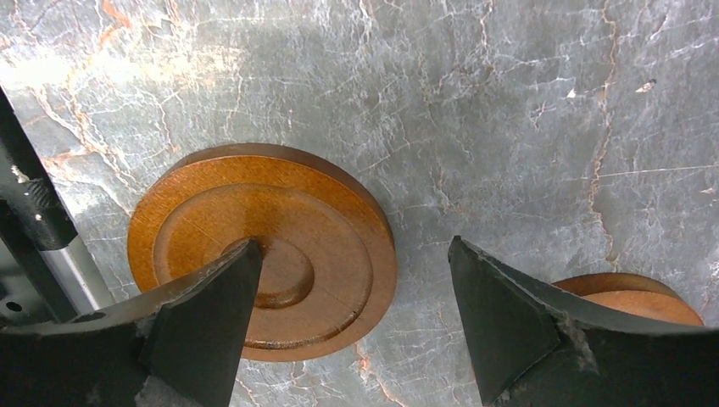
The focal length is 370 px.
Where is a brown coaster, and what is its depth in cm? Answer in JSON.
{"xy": [263, 192], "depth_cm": 13.4}
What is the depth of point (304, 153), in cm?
13.4
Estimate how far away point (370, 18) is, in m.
0.112
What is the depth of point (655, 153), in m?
0.136
